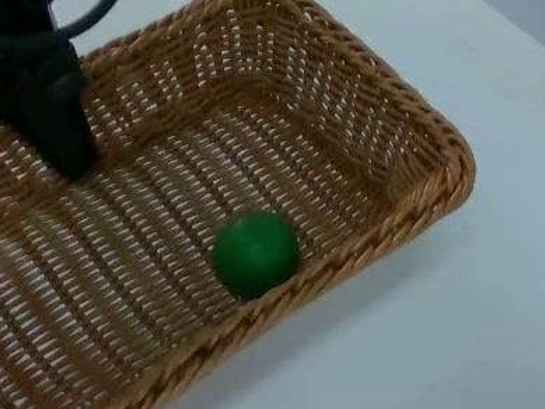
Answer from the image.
What is the depth value of pixel [334, 158]?
Approx. 595 millimeters.

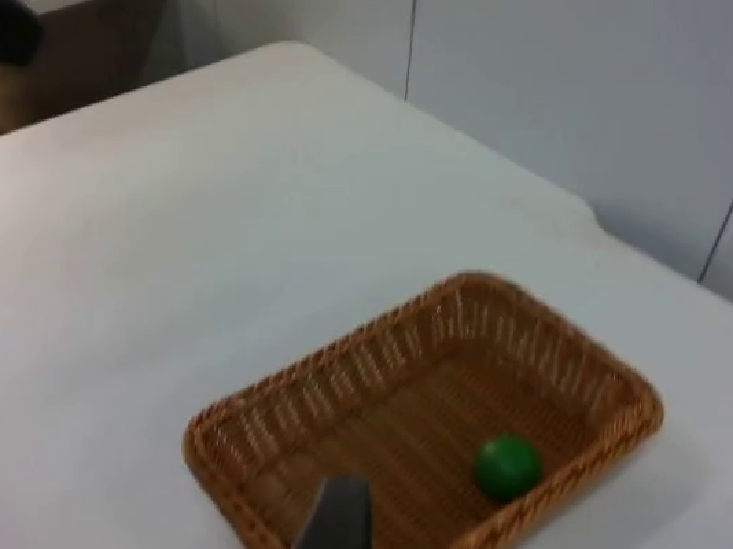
What is the depth value of pixel [11, 409]?
Approx. 615 millimeters.

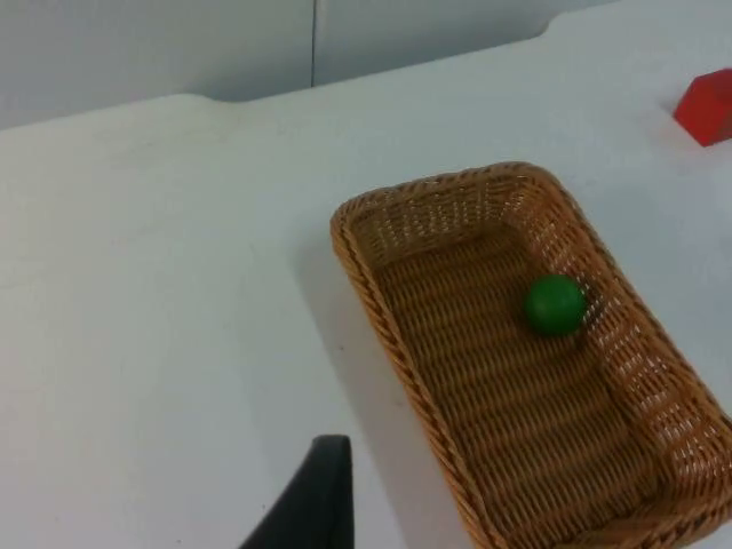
What is the depth value of pixel [78, 257]?
Approx. 554 millimeters.

